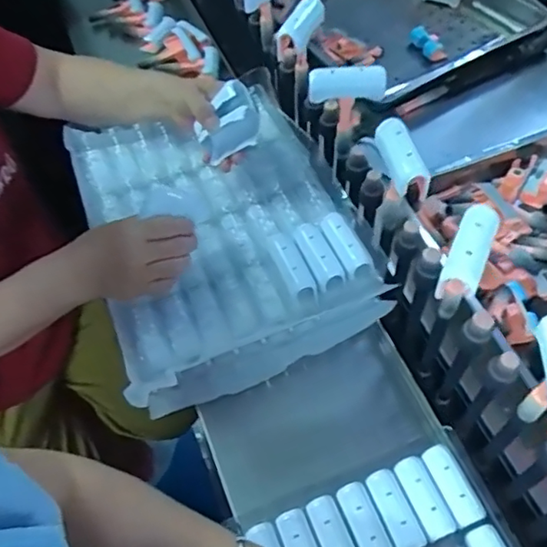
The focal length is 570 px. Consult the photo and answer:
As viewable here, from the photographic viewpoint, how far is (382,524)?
1.742ft

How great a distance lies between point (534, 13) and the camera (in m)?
1.06

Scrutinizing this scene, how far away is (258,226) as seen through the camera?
0.62 meters

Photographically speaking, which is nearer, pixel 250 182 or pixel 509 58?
pixel 250 182

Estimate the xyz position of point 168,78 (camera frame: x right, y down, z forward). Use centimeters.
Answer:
(-12.4, -23.1, 67.2)

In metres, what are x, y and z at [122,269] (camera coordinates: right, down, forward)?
(-0.144, -0.004, 0.542)

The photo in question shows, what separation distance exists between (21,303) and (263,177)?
304mm

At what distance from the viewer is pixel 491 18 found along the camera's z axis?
3.441 ft

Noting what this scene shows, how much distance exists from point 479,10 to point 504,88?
26.1 centimetres

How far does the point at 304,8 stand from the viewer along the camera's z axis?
634 millimetres

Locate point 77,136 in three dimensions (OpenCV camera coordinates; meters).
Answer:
(-0.242, -0.169, 0.697)

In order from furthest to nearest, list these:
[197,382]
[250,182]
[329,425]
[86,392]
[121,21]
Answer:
[121,21] → [86,392] → [329,425] → [250,182] → [197,382]

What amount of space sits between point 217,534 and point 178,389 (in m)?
0.17

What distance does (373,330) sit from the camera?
688 mm

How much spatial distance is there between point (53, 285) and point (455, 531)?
1.466 ft

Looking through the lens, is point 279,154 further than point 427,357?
Yes

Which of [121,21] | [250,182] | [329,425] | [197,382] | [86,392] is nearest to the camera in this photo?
[197,382]

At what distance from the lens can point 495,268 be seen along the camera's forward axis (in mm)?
722

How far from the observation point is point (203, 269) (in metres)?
0.61

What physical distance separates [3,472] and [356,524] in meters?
0.34

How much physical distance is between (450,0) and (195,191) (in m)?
0.71

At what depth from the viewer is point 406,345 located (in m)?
0.65

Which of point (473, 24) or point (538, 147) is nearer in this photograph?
point (538, 147)
